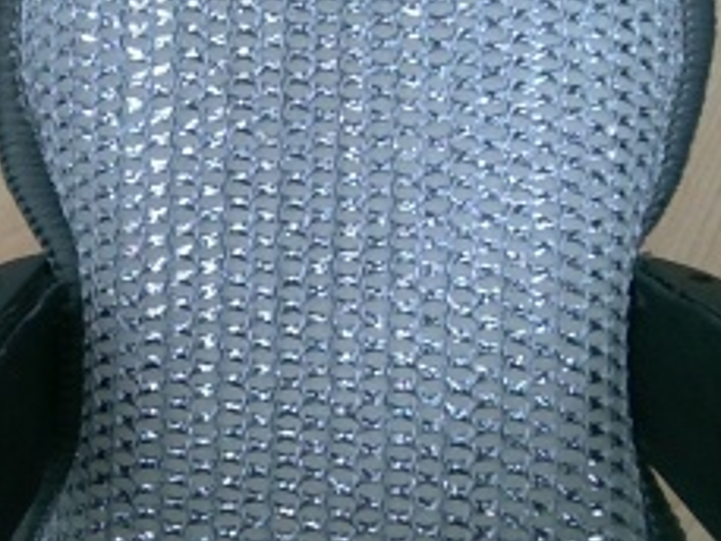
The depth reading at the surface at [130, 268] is 79 mm.
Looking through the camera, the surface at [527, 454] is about 86 mm away.
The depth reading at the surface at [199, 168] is 80 mm.
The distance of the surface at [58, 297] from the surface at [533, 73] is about 64 mm.
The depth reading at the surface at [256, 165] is 81 mm.
